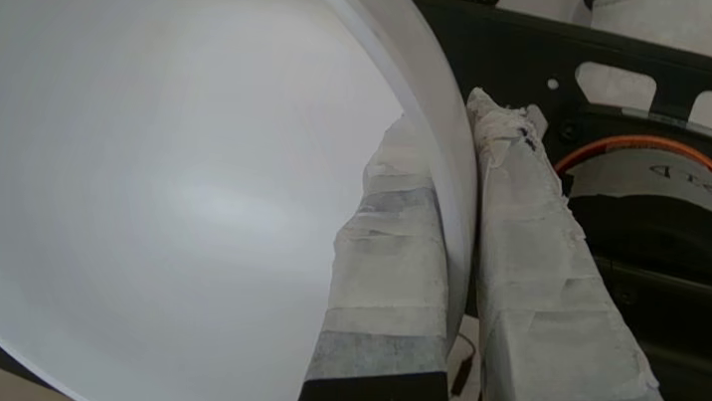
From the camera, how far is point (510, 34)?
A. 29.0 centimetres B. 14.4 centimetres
A
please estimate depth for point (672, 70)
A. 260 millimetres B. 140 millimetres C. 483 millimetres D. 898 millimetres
A
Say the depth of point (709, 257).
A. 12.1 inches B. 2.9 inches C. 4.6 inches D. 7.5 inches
D
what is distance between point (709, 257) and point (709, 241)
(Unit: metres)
0.005 metres
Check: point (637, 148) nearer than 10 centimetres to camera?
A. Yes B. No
B
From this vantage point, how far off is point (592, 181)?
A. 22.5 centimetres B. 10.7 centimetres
A
